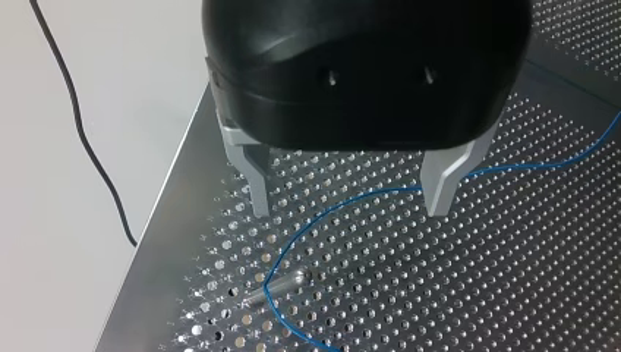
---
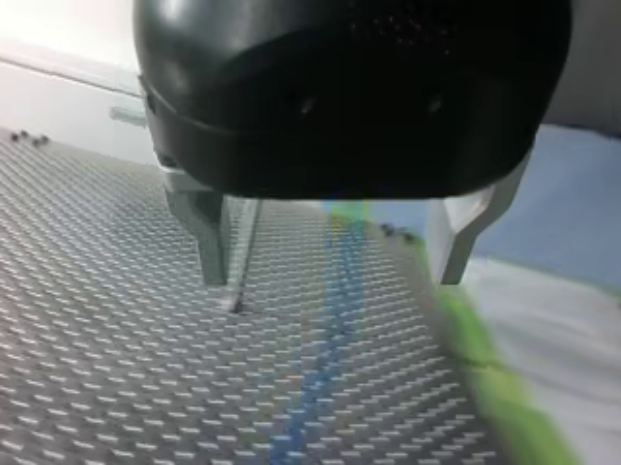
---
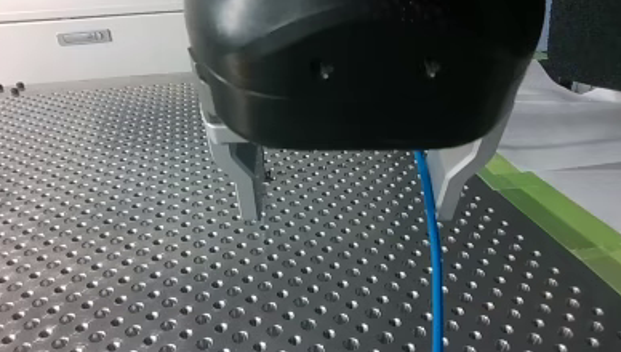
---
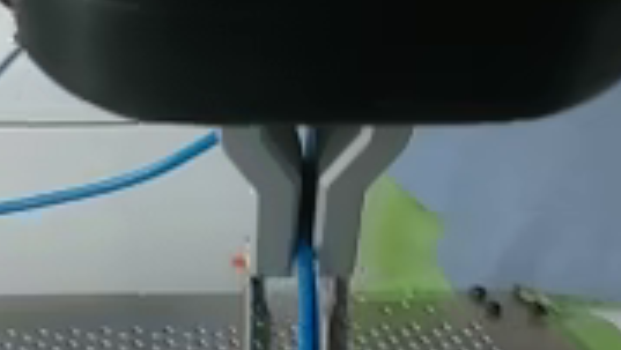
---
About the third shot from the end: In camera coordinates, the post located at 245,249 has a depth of 468 mm.
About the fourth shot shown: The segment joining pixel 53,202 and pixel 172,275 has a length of 159 mm.
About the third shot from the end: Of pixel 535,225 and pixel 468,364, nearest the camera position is pixel 468,364.
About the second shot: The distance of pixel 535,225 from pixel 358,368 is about 739 mm.
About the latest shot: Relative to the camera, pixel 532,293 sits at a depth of 753 mm.
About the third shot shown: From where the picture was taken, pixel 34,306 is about 301 mm away.
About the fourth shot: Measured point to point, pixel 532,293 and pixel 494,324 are 67 mm apart.
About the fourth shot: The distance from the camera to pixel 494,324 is 698 mm.
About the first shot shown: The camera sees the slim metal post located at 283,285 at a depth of 432 mm.
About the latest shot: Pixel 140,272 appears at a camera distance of 1184 mm.
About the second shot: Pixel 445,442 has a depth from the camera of 372 mm.
